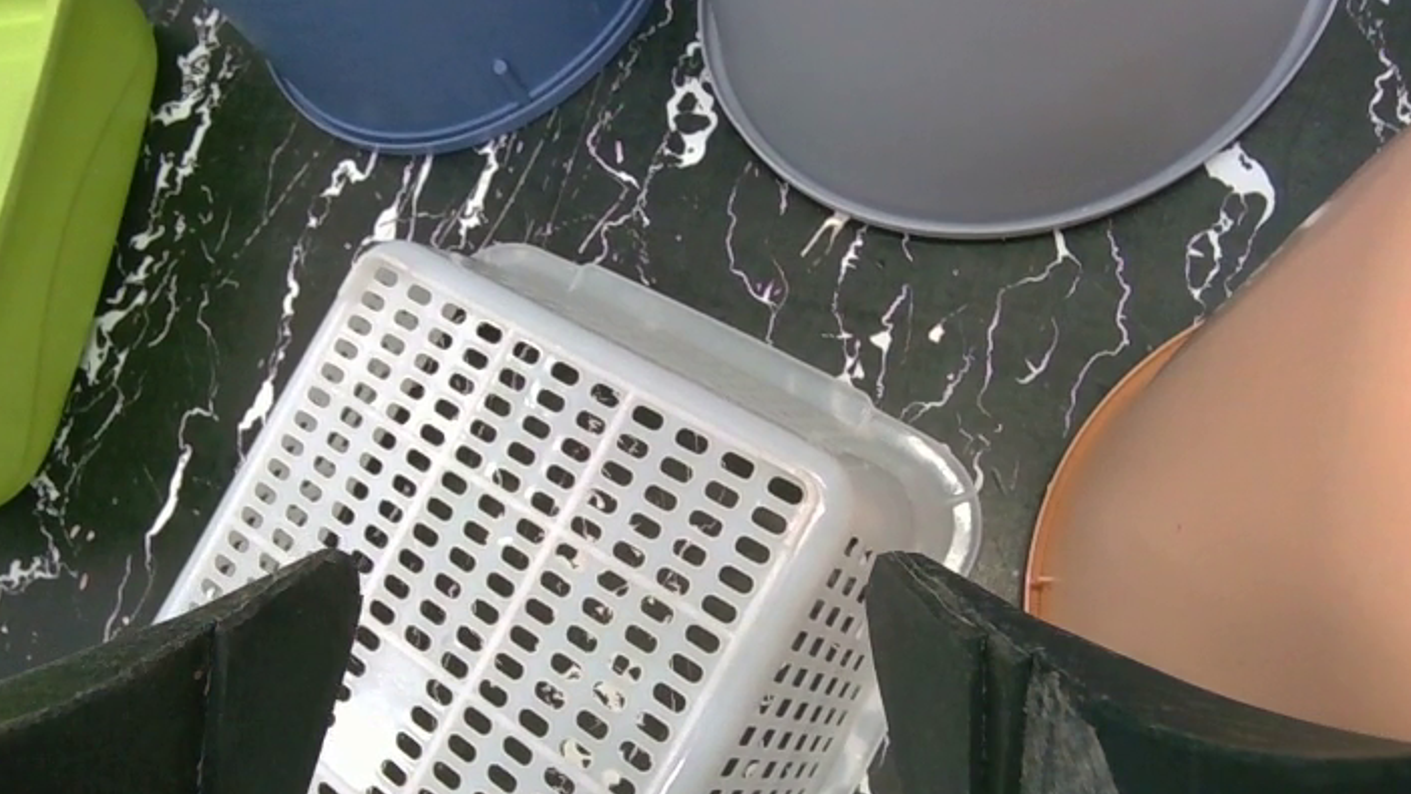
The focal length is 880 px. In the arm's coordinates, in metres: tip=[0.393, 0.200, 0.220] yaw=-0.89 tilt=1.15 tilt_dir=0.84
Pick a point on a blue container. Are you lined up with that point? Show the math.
Blue container: at (423, 61)
Going straight down, the gripper lands at: (738, 611)
Error right in the picture ≈ -0.144 m
Error up in the picture ≈ 0.247 m
Picture right, in the arm's axes = (cos(yaw), sin(yaw)) = (cos(-0.89), sin(-0.89)) = (0.629, -0.777)
Picture up, in the arm's axes = (-sin(yaw), cos(yaw)) = (0.777, 0.629)
Move = error right × picture right + error up × picture up = -0.144 × (0.629, -0.777) + 0.247 × (0.777, 0.629) = (0.101, 0.267) m
Target = tip + move = (0.393, 0.200) + (0.101, 0.267) = (0.494, 0.467) m
Distance to move = √(0.101² + 0.267²) = 0.285 m
Lined up (within 0.02 m)? 0.285 ≥ 0.02, so no
